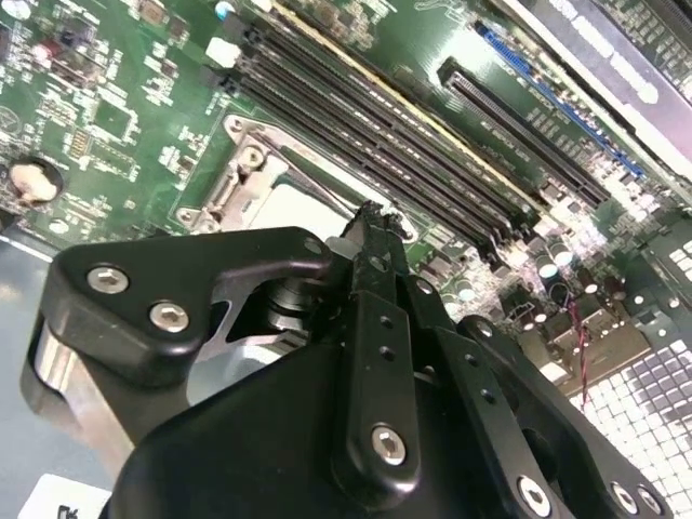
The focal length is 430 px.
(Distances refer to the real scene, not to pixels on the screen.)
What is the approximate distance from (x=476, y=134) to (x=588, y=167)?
0.05 metres

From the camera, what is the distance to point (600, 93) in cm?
9.9

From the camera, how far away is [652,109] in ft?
0.33

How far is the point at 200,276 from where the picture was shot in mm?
82

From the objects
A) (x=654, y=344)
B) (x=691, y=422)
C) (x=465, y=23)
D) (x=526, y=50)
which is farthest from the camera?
(x=654, y=344)

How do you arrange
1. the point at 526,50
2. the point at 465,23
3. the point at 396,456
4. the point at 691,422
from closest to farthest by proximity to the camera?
1. the point at 396,456
2. the point at 526,50
3. the point at 465,23
4. the point at 691,422

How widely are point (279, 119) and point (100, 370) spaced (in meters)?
0.13

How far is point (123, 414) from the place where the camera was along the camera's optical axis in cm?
6.4

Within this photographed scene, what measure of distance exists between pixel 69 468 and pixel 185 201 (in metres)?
0.12

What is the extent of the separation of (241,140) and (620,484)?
0.17m

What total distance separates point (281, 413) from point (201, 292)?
0.087ft

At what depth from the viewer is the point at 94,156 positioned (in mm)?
194

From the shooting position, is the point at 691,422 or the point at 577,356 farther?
the point at 577,356

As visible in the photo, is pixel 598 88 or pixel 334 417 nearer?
pixel 334 417

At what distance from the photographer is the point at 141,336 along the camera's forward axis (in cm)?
6.5

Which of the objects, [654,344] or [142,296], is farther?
[654,344]

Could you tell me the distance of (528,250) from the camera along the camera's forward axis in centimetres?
19.6

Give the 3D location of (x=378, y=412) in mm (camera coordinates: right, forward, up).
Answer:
(5, 67, -24)

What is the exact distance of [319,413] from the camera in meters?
0.07

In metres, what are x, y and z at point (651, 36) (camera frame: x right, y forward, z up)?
(0.110, 0.151, 0.079)

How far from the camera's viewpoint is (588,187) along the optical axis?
0.18 meters

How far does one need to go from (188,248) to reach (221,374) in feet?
0.57

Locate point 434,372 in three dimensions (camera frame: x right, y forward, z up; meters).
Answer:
(0.020, 0.093, -0.025)
